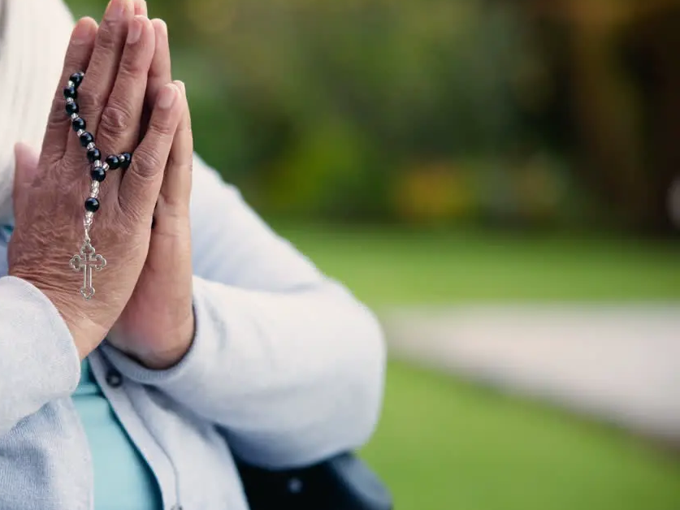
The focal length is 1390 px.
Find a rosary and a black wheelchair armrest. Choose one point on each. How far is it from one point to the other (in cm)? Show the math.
Rosary: pixel (97, 176), depth ≈ 67.6 cm
Black wheelchair armrest: pixel (359, 490), depth ≈ 78.1 cm
Gap in the image plane ≈ 22.2 cm
Depth gap = 78.1 - 67.6 = 10.5 cm
Total distance = √(gap in the image plane² + depth gap²) = √(22.2² + 10.5²) = 24.6 cm
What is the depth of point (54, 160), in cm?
69.8
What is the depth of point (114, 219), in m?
0.688
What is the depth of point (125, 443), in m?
0.746
